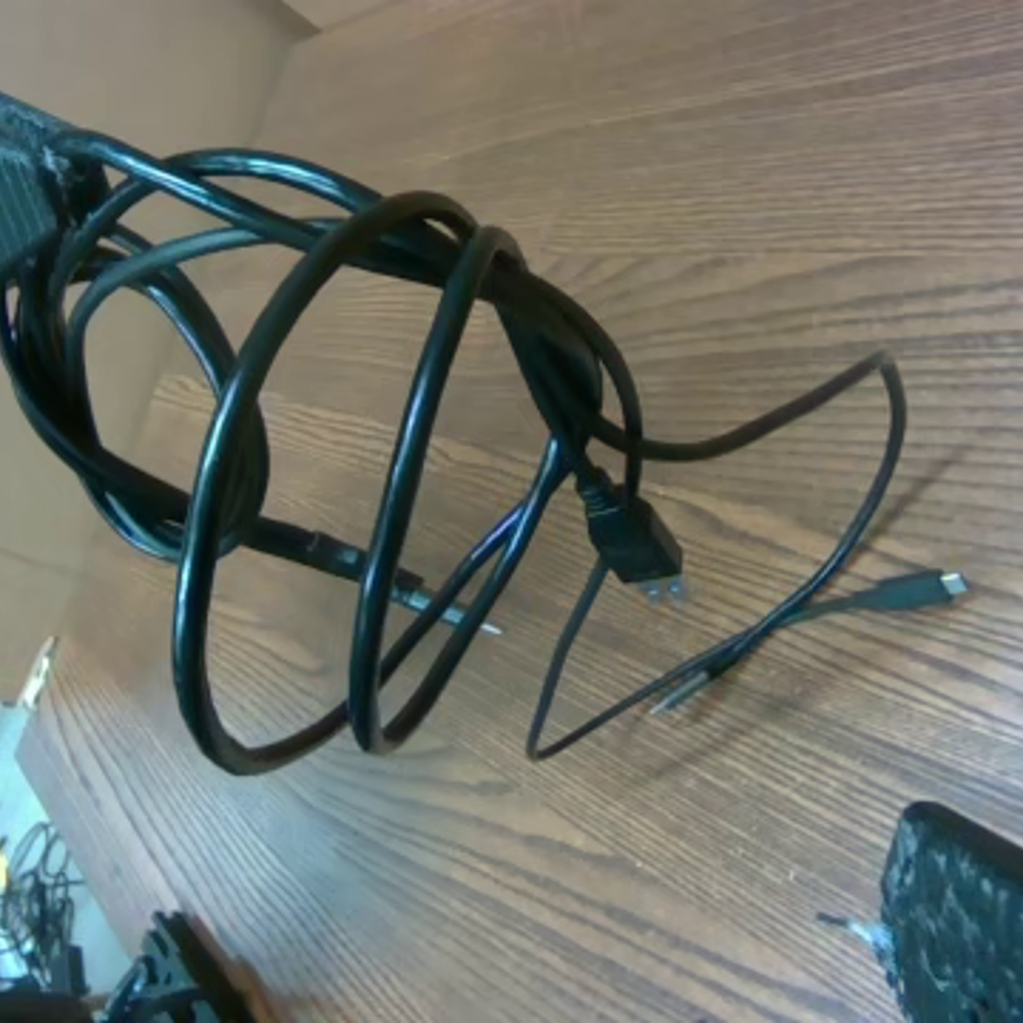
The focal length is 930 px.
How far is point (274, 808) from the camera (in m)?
0.594
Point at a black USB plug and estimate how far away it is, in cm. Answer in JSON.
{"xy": [629, 535], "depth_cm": 19.0}
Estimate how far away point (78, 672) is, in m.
0.894
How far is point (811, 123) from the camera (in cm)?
44.5
